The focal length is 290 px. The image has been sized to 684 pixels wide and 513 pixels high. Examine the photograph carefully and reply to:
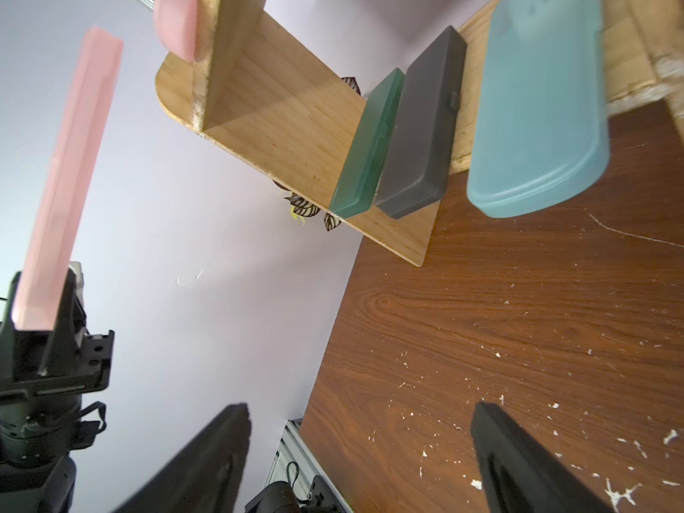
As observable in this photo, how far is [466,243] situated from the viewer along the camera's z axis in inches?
19.33

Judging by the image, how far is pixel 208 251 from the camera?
2.209ft

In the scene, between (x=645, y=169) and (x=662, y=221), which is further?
(x=645, y=169)

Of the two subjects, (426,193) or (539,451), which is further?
(426,193)

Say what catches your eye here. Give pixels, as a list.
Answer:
- translucent pink pencil case (63, 177)

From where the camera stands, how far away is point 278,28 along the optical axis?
43.4 cm

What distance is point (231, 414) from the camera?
8.3 cm

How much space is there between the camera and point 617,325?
11.06 inches

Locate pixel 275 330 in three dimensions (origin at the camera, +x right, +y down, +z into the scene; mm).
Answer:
(-168, 179, 743)

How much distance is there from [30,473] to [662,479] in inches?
22.31

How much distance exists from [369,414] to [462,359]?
0.702ft

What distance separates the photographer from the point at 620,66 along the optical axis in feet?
0.515

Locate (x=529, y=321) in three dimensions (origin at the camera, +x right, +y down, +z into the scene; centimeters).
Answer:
(23.6, 7.7, 35.3)

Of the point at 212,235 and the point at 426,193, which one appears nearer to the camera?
the point at 426,193

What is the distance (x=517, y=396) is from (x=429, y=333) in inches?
6.42

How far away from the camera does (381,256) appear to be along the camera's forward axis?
0.701 meters

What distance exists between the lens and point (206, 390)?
0.675 m

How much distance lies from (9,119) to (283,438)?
83.5 centimetres
